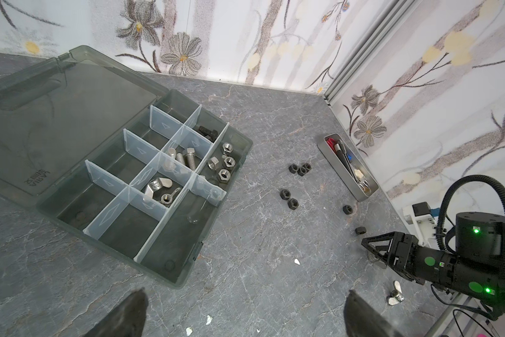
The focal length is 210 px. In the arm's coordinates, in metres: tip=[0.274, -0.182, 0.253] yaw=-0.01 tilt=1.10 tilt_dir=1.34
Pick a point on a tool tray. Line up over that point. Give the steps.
Tool tray: pixel (63, 135)
Where the gripper would land: (169, 322)
Gap right in the image ≈ -0.211 m
Gap up in the image ≈ 0.236 m
Image right, in the arm's axes = (cos(yaw), sin(yaw)) = (cos(-0.01), sin(-0.01)) = (1.000, -0.010)
Image up, in the arm's axes = (-sin(yaw), cos(yaw)) = (0.010, 1.000)
Move = gap right × image right + gap up × image up = -0.211 × (1.000, -0.010) + 0.236 × (0.010, 1.000) = (-0.209, 0.238) m
Target = tip + move = (0.274, -0.182) + (-0.209, 0.238) = (0.065, 0.056) m
Length of the move = √((-0.209)² + 0.238²) = 0.317 m
Lined up to begin with (within 0.02 m)? 0.317 ≥ 0.02, so no
